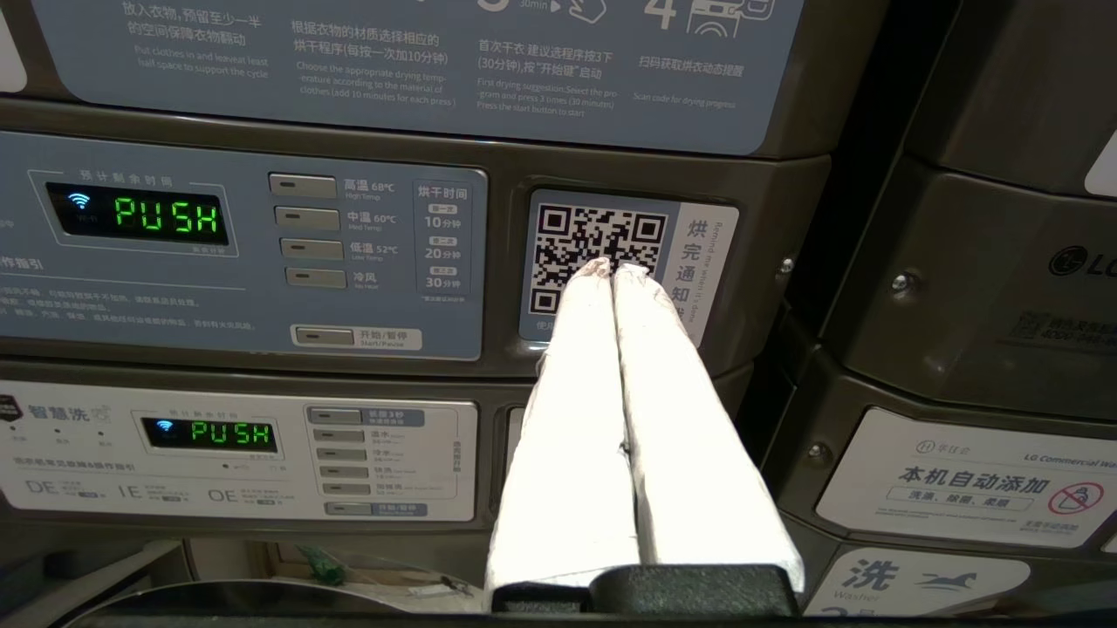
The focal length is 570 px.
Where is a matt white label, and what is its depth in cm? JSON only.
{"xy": [890, 583], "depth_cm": 44.2}
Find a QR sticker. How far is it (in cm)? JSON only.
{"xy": [583, 234], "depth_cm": 27.7}
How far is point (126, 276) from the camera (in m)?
0.27
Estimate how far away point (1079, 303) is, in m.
0.30
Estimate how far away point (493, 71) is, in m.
0.23
